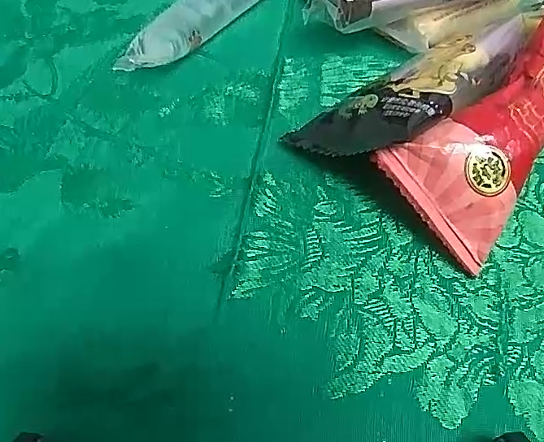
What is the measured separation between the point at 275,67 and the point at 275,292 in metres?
0.09

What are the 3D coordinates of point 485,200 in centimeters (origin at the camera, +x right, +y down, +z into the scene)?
(5.9, -0.7, 13.0)

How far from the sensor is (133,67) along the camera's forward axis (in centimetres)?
18.2

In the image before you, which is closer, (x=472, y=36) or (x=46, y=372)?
(x=46, y=372)

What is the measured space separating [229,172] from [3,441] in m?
0.10

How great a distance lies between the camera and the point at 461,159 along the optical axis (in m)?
0.13

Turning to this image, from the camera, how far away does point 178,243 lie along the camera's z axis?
5.45 inches

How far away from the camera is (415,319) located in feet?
0.41

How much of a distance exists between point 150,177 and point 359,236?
0.217 ft

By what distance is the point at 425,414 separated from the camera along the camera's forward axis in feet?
0.36

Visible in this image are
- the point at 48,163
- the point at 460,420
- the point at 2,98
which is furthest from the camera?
the point at 2,98

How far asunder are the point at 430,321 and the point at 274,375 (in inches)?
1.70

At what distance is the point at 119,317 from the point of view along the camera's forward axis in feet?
0.41

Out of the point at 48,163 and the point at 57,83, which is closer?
the point at 48,163

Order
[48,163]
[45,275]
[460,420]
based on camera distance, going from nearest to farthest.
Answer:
[460,420] < [45,275] < [48,163]

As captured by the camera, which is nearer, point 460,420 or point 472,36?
point 460,420

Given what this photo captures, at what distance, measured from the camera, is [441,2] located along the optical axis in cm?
17.8

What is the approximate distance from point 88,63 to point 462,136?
146mm

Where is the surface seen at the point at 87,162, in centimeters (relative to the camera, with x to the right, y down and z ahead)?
(-6.0, -2.1, 15.7)

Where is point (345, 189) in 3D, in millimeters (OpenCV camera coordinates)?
(22, -10, 149)

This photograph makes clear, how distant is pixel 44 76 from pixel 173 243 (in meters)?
0.11

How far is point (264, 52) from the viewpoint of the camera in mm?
190

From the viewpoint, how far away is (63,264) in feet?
0.44
